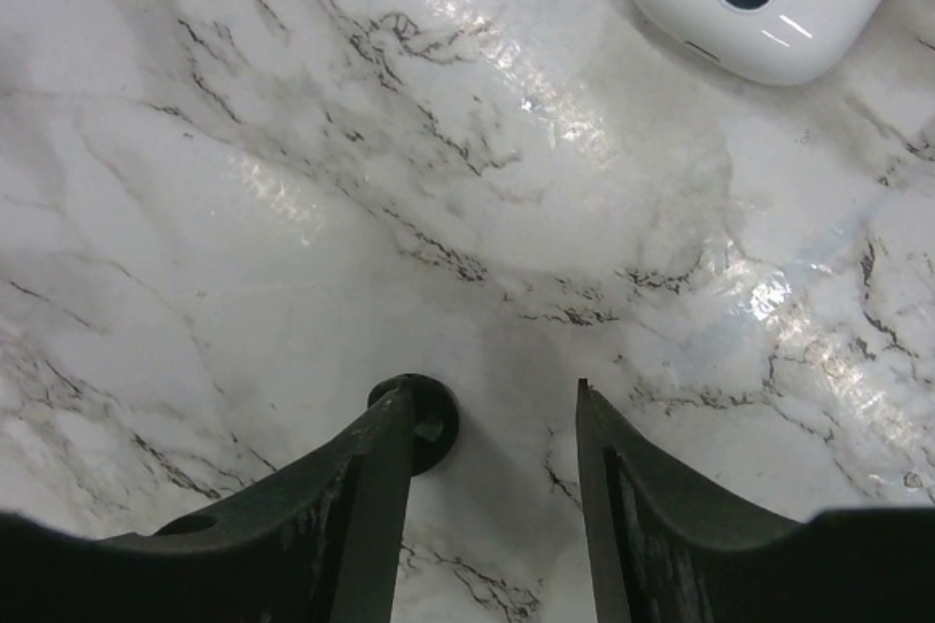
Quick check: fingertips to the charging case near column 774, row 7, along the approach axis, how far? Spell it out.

Fifty millimetres.

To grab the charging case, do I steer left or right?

Right.

